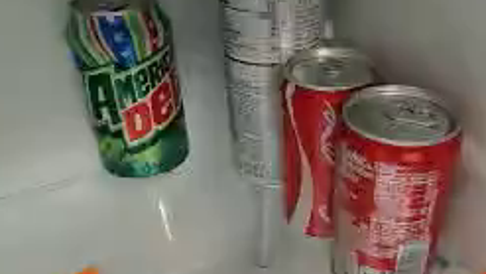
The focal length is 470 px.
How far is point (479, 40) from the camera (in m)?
0.21
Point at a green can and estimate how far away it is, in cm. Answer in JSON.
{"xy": [117, 28], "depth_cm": 27.7}
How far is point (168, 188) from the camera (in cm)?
39.8
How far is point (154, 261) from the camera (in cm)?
42.6
